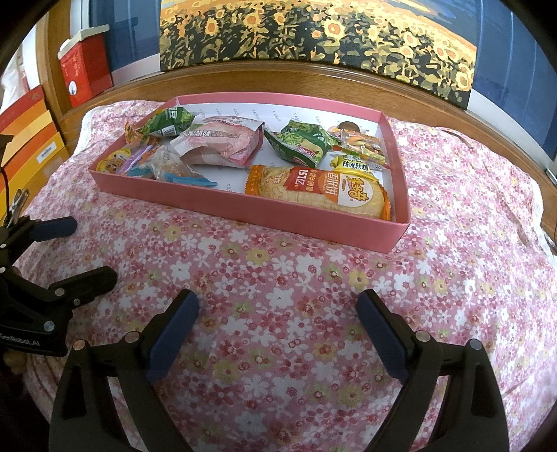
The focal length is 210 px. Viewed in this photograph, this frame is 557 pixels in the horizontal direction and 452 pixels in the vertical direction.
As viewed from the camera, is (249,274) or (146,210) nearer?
(249,274)

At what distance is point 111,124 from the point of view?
0.255m

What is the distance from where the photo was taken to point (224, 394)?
77 millimetres

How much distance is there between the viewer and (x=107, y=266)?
0.108 m

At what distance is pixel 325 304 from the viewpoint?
106 millimetres

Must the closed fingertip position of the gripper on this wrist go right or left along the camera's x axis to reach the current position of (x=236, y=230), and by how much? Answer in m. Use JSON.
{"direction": "left", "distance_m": 0.028}

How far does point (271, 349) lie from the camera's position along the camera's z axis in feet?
0.303

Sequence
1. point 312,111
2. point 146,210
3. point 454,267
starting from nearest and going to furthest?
1. point 454,267
2. point 146,210
3. point 312,111

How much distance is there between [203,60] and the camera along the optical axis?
0.231 meters

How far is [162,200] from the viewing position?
0.476 feet

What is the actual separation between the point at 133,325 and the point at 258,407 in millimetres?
83

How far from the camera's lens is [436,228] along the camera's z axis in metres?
0.139

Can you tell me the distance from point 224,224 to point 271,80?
207 mm

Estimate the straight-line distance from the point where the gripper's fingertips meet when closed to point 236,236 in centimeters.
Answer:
4.4

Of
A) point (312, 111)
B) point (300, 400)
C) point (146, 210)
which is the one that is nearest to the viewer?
point (300, 400)

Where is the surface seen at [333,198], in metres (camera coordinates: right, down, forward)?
(0.033, -0.021, 0.126)

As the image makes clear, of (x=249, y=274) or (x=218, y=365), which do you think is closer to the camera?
(x=218, y=365)

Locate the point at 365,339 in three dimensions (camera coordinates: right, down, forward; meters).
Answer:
(0.044, 0.055, 0.094)

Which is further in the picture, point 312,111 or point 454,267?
point 312,111

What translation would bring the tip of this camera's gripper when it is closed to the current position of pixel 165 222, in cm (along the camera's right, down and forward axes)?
(-8.3, -4.4, 0.9)

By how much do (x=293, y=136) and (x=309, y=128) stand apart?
0.023 meters

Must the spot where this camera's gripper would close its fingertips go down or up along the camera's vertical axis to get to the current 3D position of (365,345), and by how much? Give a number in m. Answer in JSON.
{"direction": "down", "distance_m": 0.021}

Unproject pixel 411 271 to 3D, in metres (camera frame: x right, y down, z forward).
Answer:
(0.084, 0.024, 0.116)

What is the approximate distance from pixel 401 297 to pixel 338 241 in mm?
52

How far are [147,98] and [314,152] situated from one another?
0.324 meters

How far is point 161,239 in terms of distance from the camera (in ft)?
0.427

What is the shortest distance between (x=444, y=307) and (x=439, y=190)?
0.402ft
